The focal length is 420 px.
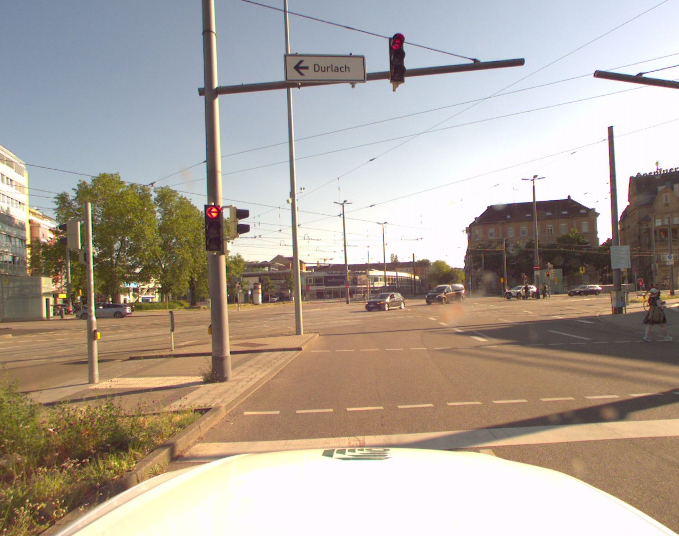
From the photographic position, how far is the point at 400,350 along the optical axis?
1130 cm

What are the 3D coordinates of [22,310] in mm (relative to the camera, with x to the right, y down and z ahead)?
(-29997, 4073, 40177)

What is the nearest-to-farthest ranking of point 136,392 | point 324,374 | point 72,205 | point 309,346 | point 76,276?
point 136,392 < point 324,374 < point 309,346 < point 76,276 < point 72,205

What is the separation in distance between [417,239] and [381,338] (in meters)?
19.3

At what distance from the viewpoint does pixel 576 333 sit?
1479 centimetres

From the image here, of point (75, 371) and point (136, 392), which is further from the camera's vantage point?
point (75, 371)

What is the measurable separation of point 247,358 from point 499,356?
6196 mm

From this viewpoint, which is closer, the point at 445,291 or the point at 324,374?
the point at 324,374

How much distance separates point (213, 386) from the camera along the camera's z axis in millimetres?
7109

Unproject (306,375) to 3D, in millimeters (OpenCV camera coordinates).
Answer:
(-600, 2042, 7854)

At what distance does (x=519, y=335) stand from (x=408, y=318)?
32.0 ft

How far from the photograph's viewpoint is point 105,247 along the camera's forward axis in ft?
188

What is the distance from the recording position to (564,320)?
788 inches

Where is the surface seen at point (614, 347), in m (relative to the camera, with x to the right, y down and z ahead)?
(7.35, 2.11, 10.75)

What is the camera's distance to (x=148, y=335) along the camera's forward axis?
18.8 m

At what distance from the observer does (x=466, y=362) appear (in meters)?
9.07

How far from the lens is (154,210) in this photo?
2579 inches

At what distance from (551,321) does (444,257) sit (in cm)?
4029

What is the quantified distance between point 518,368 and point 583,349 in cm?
370

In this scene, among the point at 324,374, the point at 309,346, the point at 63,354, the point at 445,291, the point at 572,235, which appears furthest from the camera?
the point at 572,235

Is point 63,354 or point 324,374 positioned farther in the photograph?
point 63,354

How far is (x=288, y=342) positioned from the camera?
499 inches

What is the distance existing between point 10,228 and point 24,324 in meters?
35.9
